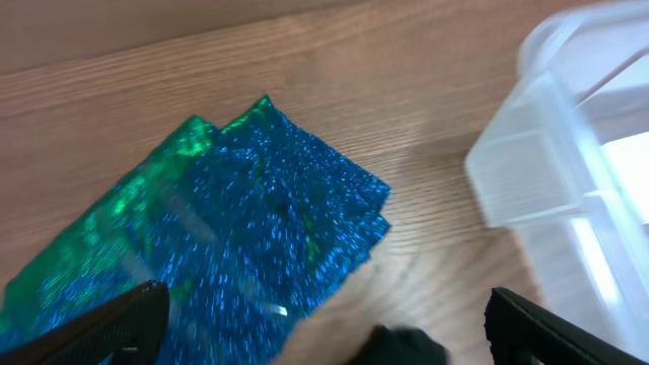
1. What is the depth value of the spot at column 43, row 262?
The spot at column 43, row 262 appears at a camera distance of 9.1 inches.
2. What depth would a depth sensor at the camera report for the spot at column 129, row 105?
The estimated depth of the spot at column 129, row 105 from the camera is 12.3 inches.
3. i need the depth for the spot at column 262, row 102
The distance between the lens and the spot at column 262, row 102 is 11.3 inches.
